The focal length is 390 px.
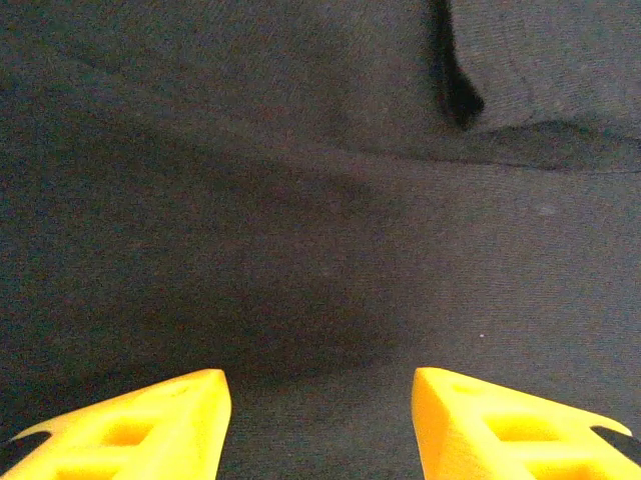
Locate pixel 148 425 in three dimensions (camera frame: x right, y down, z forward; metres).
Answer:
(-0.030, 0.033, 0.070)

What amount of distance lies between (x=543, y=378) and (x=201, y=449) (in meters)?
0.118

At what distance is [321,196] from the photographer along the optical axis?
0.099 metres

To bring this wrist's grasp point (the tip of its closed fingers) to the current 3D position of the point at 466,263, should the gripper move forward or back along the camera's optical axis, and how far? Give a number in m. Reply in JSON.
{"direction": "forward", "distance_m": 0.025}

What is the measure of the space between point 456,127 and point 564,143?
0.142ft

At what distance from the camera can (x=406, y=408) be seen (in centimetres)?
11.7

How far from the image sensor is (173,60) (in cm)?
8.3

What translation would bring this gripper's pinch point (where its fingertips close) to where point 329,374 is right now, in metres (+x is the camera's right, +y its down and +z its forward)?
(0.003, 0.001, 0.014)

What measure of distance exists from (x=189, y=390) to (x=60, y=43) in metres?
0.073

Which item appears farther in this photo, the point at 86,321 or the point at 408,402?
the point at 408,402

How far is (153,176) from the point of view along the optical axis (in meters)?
0.085

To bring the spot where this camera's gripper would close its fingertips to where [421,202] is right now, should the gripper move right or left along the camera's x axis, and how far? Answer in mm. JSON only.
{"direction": "right", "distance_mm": 29}

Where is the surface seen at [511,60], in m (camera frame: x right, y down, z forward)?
(0.056, -0.052, 0.112)

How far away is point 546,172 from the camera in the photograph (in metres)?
0.124

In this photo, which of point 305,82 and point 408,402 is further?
point 408,402

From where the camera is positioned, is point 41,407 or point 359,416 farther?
point 359,416

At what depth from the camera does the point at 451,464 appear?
0.069 metres

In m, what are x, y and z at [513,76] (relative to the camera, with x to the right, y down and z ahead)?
(0.057, -0.048, 0.112)

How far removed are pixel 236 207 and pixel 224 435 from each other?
0.187ft

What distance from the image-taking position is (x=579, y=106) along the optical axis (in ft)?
0.397

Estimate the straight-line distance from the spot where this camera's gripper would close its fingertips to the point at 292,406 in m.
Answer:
0.016

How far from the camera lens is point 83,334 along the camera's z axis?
8.4cm

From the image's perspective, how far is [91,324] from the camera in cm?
8.4

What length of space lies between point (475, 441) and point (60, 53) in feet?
0.334
